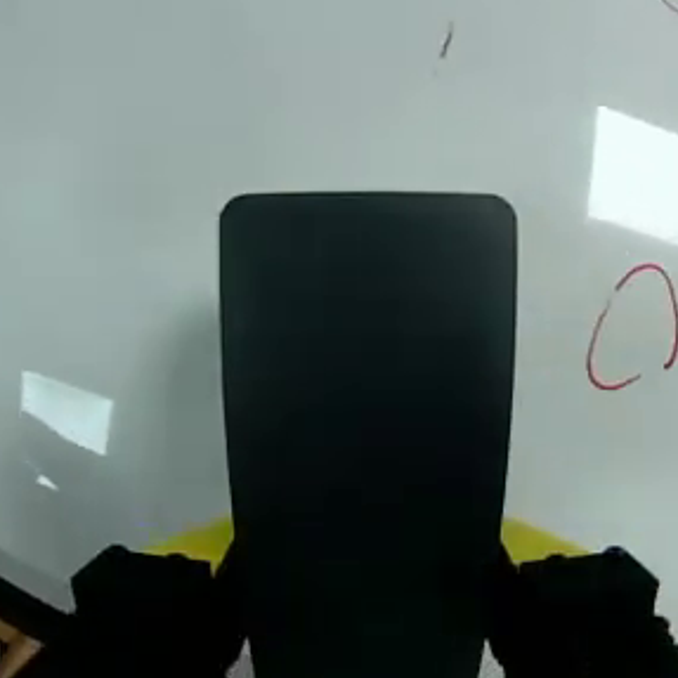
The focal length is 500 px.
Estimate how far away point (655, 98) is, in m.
0.143
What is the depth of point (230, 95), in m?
0.152
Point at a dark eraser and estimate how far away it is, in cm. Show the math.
Pixel: (369, 440)
Edges: (227, 467), (506, 467)
Size in the image = 506 - 227 = 279 px
Actual size ~ 4.9 cm
Distance from the camera = focal length * actual size / size in the image = 500 * 4.9 / 279 = 8.8 cm
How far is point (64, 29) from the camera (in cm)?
15.4
